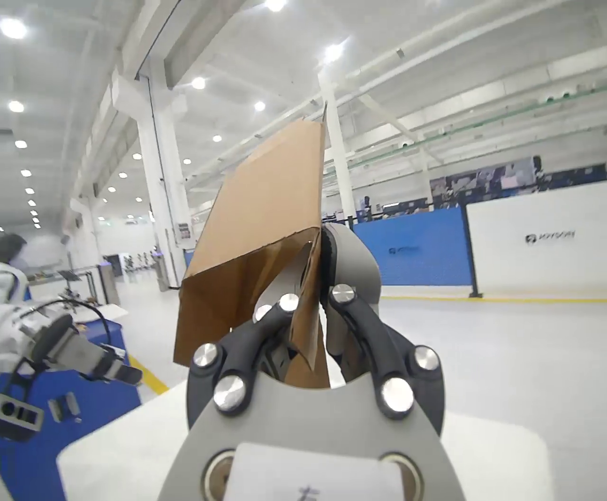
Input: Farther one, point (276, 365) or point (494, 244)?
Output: point (494, 244)
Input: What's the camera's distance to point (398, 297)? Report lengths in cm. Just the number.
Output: 322
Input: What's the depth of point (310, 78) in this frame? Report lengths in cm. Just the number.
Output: 422
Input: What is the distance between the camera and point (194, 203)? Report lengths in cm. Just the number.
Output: 660
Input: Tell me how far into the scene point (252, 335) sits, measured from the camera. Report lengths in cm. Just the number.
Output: 8
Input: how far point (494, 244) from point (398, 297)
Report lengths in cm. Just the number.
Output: 131
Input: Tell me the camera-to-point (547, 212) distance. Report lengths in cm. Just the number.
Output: 220
